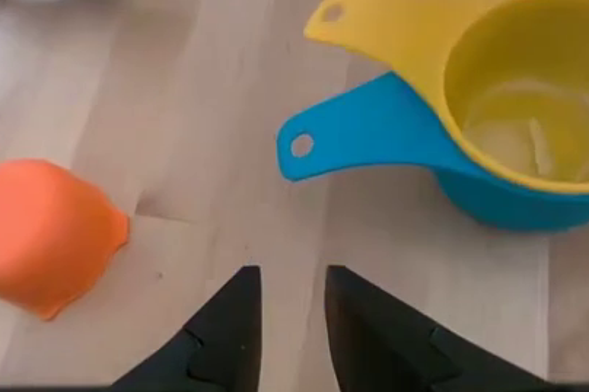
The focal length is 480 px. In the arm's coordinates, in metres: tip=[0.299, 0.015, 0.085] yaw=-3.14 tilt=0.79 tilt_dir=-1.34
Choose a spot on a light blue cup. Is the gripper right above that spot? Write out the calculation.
Light blue cup: pixel (373, 127)
Spot straight below the gripper: (327, 350)
Offset right in the image ≈ 0.024 m
Offset up in the image ≈ 0.071 m
Image right, in the arm's axes = (cos(yaw), sin(yaw)) = (cos(-3.14), sin(-3.14)) = (-1.000, -0.002)
Image up, in the arm's axes = (-sin(yaw), cos(yaw)) = (0.002, -1.000)
Move = offset right × image right + offset up × image up = 0.024 × (-1.000, -0.002) + 0.071 × (0.002, -1.000) = (-0.024, -0.071) m
New position = tip + move = (0.299, 0.015) + (-0.024, -0.071) = (0.275, -0.056) m
Length of the move = √((-0.024)² + (-0.071)²) = 0.075 m
Lined up (within 0.02 m)? 0.075 ≥ 0.02, so no
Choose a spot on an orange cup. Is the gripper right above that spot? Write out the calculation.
Orange cup: pixel (34, 238)
Spot straight below the gripper: (327, 350)
Offset right in the image ≈ -0.117 m
Offset up in the image ≈ 0.043 m
Image right, in the arm's axes = (cos(yaw), sin(yaw)) = (cos(-3.14), sin(-3.14)) = (-1.000, -0.002)
Image up, in the arm's axes = (-sin(yaw), cos(yaw)) = (0.002, -1.000)
Move = offset right × image right + offset up × image up = -0.117 × (-1.000, -0.002) + 0.043 × (0.002, -1.000) = (0.117, -0.043) m
New position = tip + move = (0.299, 0.015) + (0.117, -0.043) = (0.416, -0.028) m
Length of the move = √(0.117² + (-0.043)²) = 0.125 m
Lined up (within 0.02 m)? 0.125 ≥ 0.02, so no
